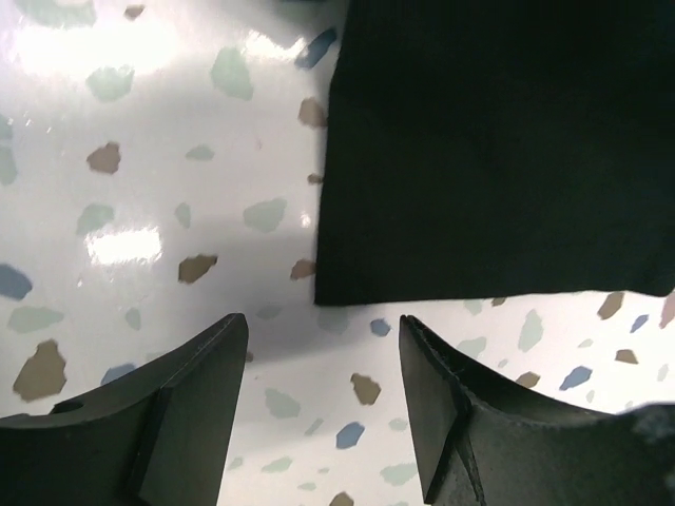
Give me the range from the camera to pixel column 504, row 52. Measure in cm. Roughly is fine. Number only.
14

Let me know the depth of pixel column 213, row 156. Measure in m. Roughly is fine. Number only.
0.13

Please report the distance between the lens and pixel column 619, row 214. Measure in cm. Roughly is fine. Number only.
18

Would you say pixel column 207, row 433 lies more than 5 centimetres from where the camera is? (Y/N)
Y

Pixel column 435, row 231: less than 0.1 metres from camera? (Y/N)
N

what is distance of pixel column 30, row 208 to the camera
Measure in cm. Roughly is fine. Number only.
13

